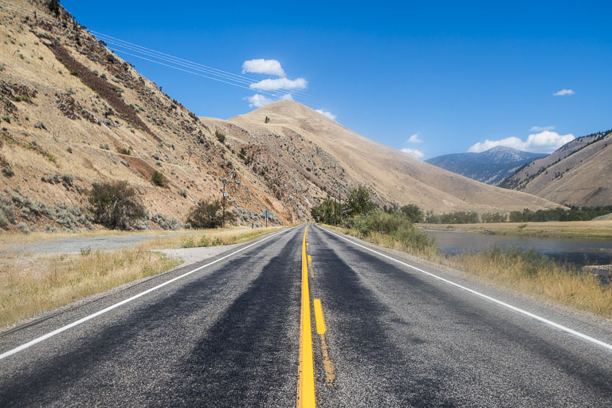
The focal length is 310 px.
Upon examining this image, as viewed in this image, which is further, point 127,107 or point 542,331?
point 127,107

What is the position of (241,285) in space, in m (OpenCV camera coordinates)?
(-1.65, 2.08, 7.98)

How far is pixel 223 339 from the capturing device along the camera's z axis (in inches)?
170

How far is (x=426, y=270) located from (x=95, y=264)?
11110mm

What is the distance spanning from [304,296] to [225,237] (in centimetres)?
1946

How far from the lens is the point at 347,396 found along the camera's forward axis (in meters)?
2.89

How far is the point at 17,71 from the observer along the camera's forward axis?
3779 centimetres

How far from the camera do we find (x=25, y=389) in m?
3.08

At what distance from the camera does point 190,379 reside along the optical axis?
3214 mm

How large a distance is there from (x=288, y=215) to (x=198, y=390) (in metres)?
73.5

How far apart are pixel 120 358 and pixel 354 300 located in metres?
4.24

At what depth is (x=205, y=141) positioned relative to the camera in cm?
6276

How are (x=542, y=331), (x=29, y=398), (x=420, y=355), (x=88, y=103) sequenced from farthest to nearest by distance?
(x=88, y=103) → (x=542, y=331) → (x=420, y=355) → (x=29, y=398)

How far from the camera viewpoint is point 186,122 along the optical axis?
63757 millimetres

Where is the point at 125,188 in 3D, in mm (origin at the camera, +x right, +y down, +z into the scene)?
(-17219, -1471, 29977)

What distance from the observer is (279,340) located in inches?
169

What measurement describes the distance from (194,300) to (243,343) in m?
2.84

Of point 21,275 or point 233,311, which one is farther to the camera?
point 21,275

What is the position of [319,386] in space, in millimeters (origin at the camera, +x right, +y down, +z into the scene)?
(135, 1764, 3043)

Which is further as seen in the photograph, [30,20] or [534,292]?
[30,20]

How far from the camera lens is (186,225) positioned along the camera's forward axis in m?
38.3

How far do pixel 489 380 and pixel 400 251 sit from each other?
15575 mm

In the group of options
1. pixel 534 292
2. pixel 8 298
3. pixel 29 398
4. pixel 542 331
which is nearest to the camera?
pixel 29 398
